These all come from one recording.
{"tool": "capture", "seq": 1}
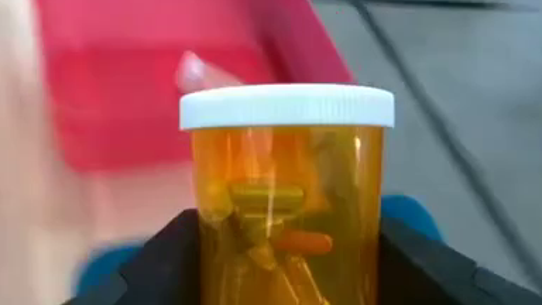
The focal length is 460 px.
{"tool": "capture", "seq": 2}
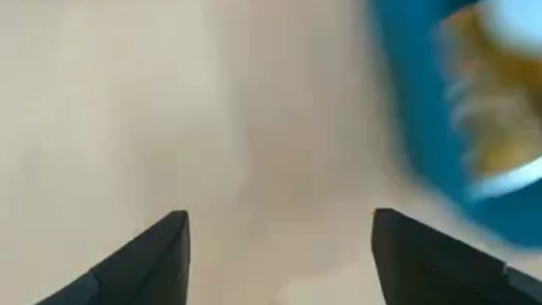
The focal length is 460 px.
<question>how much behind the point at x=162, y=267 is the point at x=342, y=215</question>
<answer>~13.0 centimeters</answer>
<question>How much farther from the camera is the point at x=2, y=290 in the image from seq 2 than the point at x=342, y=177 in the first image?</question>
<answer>10.7 centimeters</answer>
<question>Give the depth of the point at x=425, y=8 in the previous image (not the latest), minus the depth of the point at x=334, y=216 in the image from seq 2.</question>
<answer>213.4 centimeters</answer>
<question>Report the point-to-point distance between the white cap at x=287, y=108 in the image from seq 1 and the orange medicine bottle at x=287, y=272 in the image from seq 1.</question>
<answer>~2.9 centimeters</answer>
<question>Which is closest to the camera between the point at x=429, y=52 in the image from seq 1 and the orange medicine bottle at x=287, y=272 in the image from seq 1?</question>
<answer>the orange medicine bottle at x=287, y=272 in the image from seq 1</answer>
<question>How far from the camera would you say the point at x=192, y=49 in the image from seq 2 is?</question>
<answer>~19.6 centimeters</answer>
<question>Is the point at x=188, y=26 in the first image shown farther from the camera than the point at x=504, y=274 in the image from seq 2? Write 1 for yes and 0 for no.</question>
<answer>1</answer>
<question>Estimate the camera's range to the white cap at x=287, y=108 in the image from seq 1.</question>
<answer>~8.1 centimeters</answer>
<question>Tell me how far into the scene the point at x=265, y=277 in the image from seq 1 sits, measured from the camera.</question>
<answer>~8.2 centimeters</answer>
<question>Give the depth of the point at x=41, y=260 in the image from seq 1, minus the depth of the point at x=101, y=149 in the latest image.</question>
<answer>3.6 centimeters</answer>
